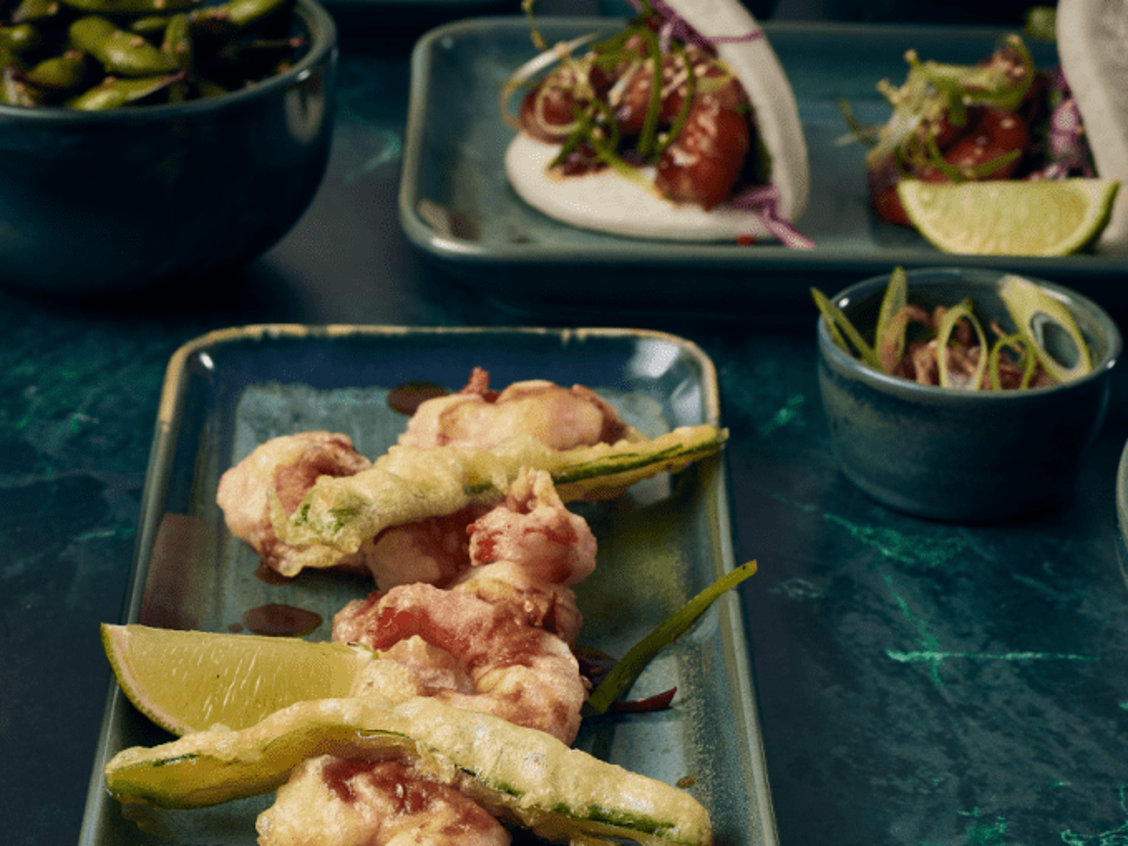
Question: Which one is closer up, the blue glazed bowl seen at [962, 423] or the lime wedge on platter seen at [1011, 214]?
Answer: blue glazed bowl

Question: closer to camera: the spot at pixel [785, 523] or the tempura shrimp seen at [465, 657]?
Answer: tempura shrimp seen at [465, 657]

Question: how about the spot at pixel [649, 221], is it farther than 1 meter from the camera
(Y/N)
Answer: N.

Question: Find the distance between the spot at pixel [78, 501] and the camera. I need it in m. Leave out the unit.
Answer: 0.614

